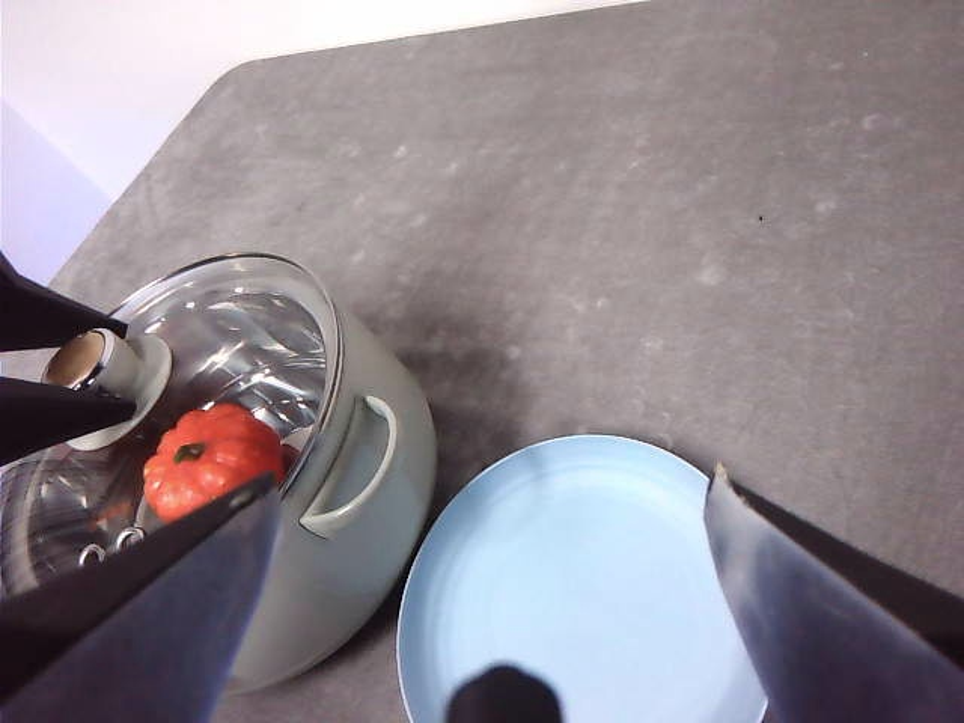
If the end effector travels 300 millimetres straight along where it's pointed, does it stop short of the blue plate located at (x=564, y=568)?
no
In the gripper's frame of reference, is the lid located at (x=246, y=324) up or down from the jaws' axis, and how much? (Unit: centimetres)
7.5 centimetres down
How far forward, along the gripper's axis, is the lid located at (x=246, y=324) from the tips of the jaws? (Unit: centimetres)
approximately 33.3 centimetres
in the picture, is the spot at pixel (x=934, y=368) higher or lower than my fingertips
higher
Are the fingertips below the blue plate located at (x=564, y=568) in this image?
no
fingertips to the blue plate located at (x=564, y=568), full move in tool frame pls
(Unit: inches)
1.6 inches to the right, then 7.1 inches down, then 8.1 inches forward
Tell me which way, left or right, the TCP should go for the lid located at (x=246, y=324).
left
